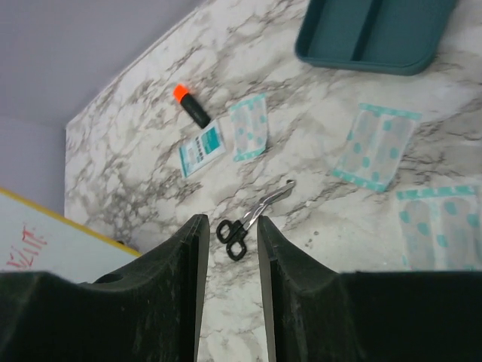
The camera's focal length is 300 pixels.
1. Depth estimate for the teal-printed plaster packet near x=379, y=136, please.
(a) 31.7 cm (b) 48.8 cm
(a)
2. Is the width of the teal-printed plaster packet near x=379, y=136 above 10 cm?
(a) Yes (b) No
(b)
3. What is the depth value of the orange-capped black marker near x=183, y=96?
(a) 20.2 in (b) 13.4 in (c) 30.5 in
(a)
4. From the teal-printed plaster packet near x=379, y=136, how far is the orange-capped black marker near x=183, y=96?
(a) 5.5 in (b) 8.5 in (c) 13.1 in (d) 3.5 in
(c)
